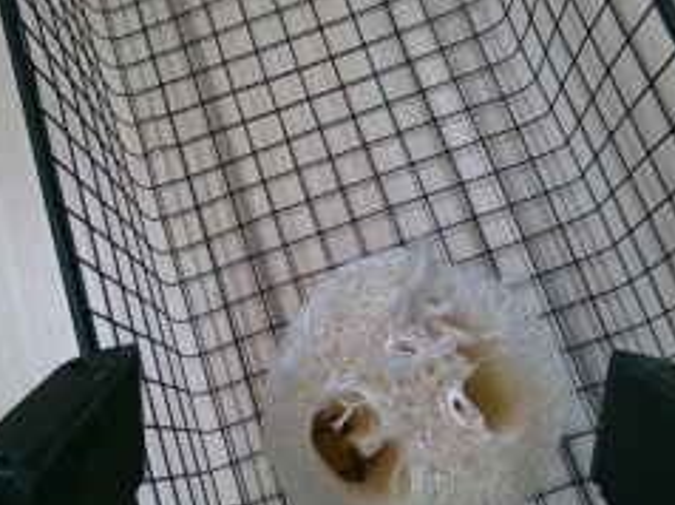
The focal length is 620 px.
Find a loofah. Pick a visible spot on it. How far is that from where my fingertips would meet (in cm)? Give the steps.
Where the fingertips would meet: pixel (356, 370), depth ≈ 11.2 cm
Loofah: pixel (418, 398), depth ≈ 12.2 cm
Forward = object depth - fingertip depth = 12.2 - 11.2 = 1.0 cm
Right of the fingertips ≈ 1.3 cm
Down from the fingertips ≈ 0.6 cm
Distance = √(forward² + right² + down²) = √(1.0² + 1.3² + 0.6²) = 1.7 cm
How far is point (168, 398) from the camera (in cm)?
21.2
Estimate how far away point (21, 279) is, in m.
0.226
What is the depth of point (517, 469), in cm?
12.3
